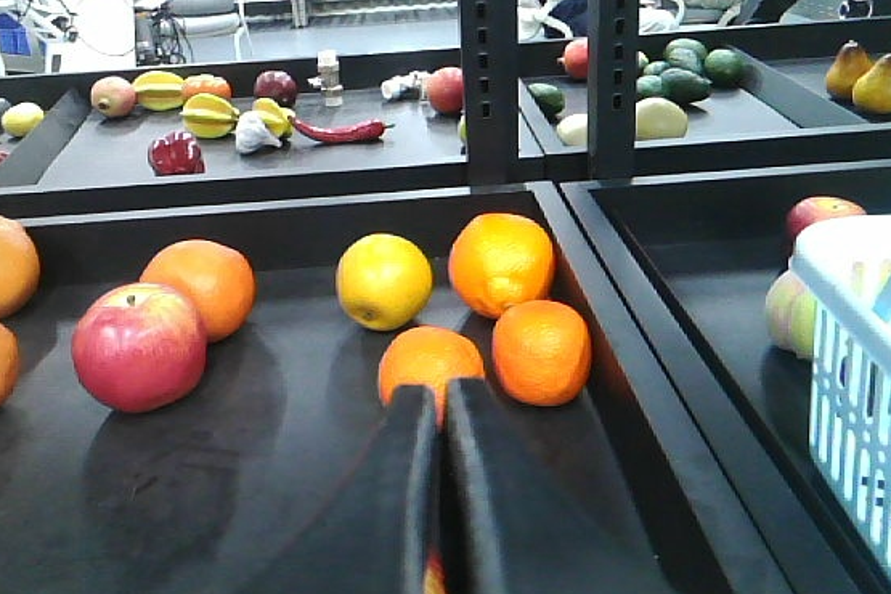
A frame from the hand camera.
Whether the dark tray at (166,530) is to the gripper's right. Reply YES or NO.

NO

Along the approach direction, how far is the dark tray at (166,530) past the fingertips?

0.288 meters

